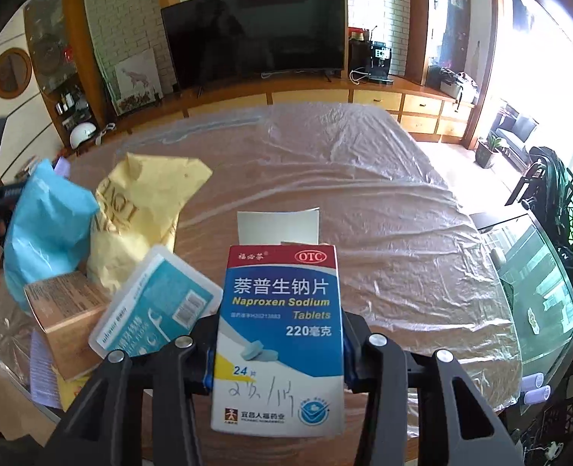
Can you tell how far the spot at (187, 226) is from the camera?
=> ~19.2 centimeters.
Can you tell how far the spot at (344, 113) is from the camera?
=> ~32.9 centimeters.
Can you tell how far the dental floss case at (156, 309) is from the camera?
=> ~10.9 centimeters.
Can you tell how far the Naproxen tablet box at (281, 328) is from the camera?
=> ~8.1 centimeters.
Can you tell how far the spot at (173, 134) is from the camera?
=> ~31.9 centimeters.
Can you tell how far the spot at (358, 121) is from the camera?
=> ~30.9 centimeters.
